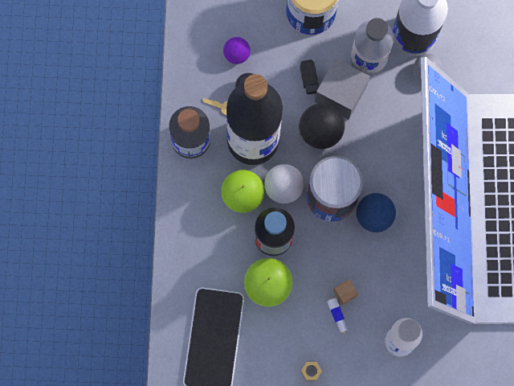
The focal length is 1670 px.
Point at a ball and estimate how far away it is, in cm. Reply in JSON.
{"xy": [376, 212], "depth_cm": 235.8}
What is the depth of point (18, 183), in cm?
309.9
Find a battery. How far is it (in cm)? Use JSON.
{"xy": [337, 315], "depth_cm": 237.0}
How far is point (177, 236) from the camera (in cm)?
240.4
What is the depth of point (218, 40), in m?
2.464
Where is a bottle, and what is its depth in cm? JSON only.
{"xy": [189, 132], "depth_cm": 232.7}
